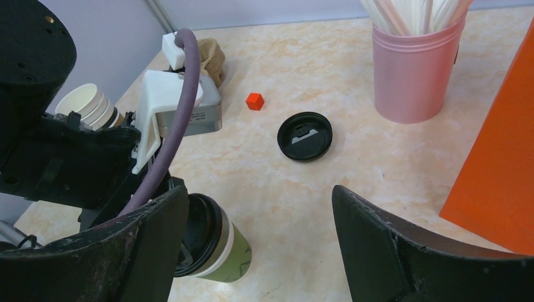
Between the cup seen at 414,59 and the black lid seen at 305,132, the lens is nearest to the cup.
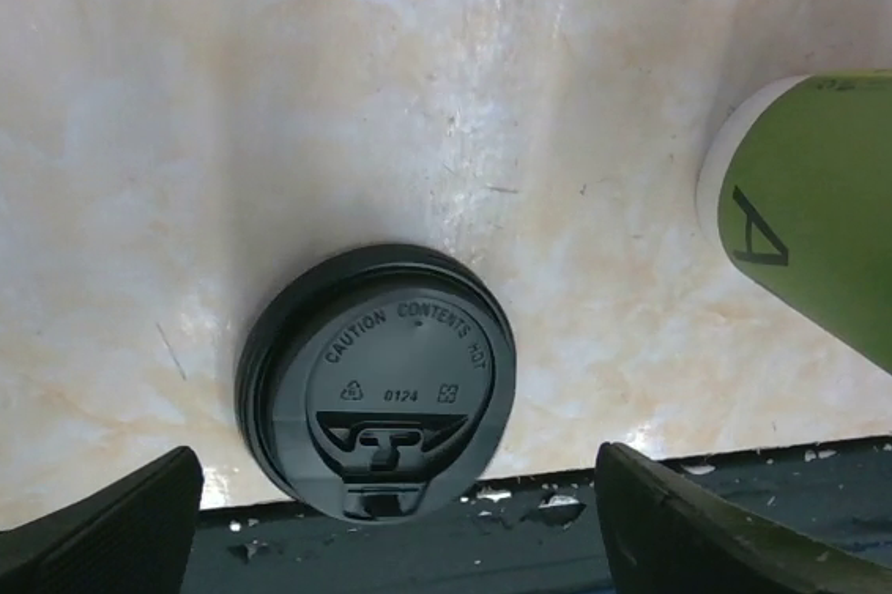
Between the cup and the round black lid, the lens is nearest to the cup.
